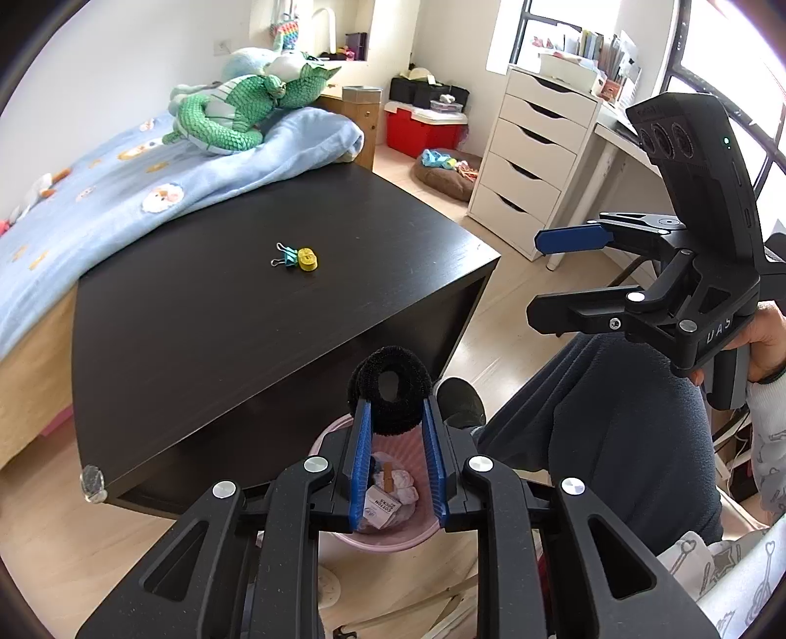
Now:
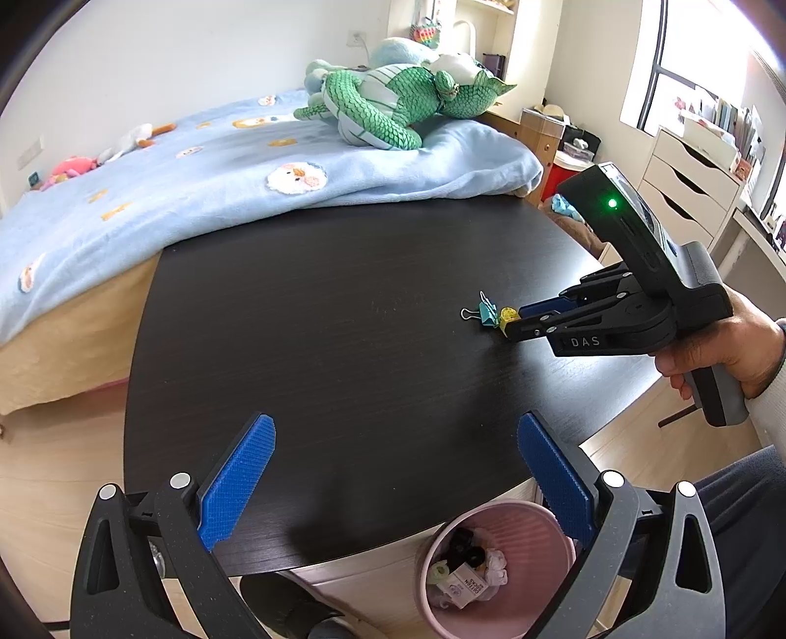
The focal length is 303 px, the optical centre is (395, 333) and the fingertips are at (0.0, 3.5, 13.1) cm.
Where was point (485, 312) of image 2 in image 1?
[286, 256]
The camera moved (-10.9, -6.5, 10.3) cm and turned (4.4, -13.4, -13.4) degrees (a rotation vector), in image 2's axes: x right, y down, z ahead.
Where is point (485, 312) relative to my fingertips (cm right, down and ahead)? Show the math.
Same point in image 1: (286, 256)
Lens distortion: too large to triangulate
Estimated depth ≈ 26.5 cm
Right of the camera ≈ 8.1 cm
Down from the camera ≈ -1.9 cm
Offset = (right, down, depth) − fingertips = (8.1, -1.9, 26.5) − (0.0, 3.5, 13.1) = (8.1, -5.4, 13.4) cm
Is that point where the fingertips would close? no
